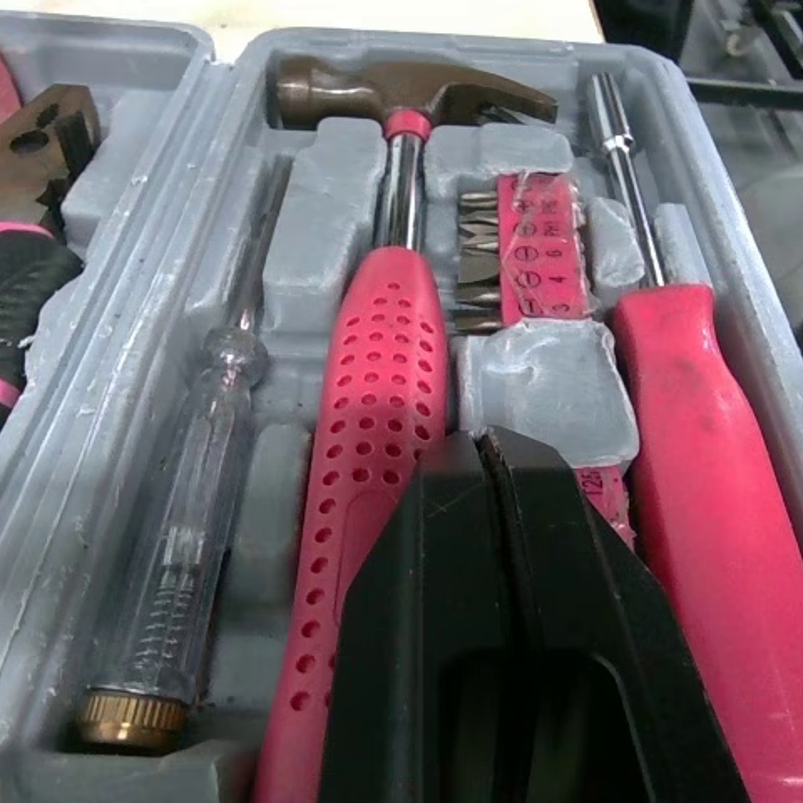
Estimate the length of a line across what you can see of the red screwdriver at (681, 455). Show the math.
Actual span ≈ 2.0 cm
Opposite edges: (633, 471), (758, 430)
Span in the image = √((758 - 633)² + (471 - 430)²) = 132 px
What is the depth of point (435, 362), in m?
0.111
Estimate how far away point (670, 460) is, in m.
0.101
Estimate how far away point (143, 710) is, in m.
0.079
